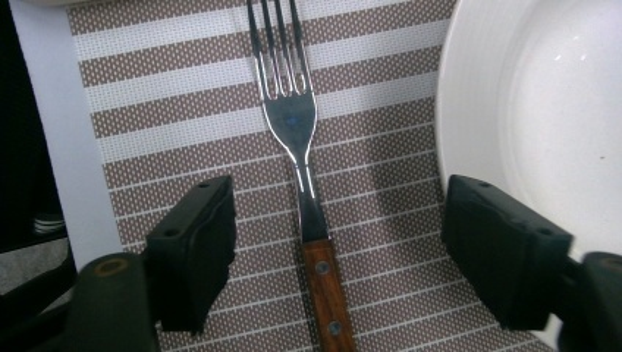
Of point <201, 244> and point <299, 72>, the more remote from the camera is point <299, 72>.
The distance between the lens and point <194, 91> is 141 mm.
The depth at point <77, 203> is 140 mm.
From the viewpoint of this photo, point <99, 276> is 63 mm away.
Going straight from point <77, 203> to point <88, 150> covers 24 mm.
Point <310, 134> lies at roughly 143 mm from the camera.
The 3D distance between point <99, 276> and point <201, 244> comes to 21 mm.
The estimated depth of point <88, 150> from the camera is 139 mm.
